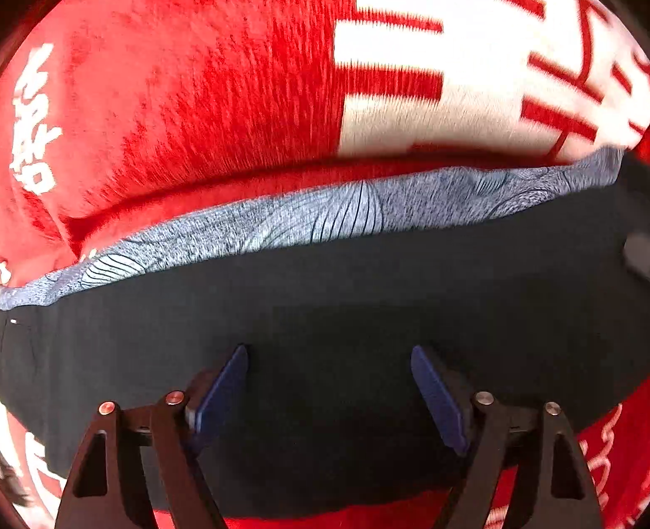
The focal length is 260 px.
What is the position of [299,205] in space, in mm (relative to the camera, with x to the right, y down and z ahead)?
(-14, -34, 145)

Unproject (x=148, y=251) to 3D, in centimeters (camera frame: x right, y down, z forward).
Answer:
(-11.9, -1.0, 14.4)

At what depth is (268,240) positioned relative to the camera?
0.144 m

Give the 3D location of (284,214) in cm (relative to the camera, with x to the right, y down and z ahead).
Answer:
(-2.3, -2.9, 14.5)

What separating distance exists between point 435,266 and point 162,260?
0.167 metres

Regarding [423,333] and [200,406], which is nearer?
[200,406]

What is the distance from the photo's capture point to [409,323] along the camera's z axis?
12.2 centimetres

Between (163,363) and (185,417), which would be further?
(163,363)

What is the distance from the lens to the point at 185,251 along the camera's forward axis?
0.144 metres

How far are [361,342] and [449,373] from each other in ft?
0.152

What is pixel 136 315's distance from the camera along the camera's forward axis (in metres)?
0.134

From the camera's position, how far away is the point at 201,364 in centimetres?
12.0

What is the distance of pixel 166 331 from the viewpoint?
0.130 meters

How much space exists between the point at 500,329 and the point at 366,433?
0.091 m

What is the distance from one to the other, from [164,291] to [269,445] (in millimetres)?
111

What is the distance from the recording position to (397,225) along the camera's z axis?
14.0cm

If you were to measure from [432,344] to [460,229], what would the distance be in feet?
0.229

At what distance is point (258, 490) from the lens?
0.091 m

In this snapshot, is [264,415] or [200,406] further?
[264,415]

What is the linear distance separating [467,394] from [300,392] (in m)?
0.076

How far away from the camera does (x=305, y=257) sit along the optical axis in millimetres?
140
